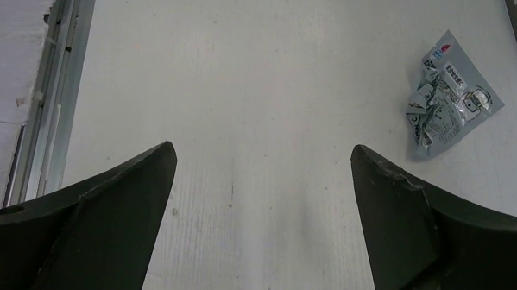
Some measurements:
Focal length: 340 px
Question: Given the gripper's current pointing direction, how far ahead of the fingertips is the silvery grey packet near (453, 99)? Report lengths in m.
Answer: ~0.12 metres.

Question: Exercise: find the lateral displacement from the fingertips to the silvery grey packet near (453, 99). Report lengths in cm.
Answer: Right 17 centimetres.

